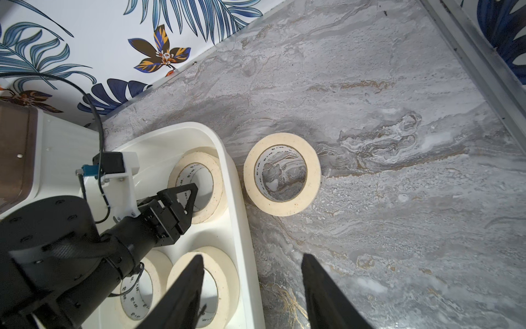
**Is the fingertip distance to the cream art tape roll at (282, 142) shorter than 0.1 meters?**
No.

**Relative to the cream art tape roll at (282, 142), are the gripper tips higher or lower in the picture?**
Lower.

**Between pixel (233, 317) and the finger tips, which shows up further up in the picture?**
The finger tips.

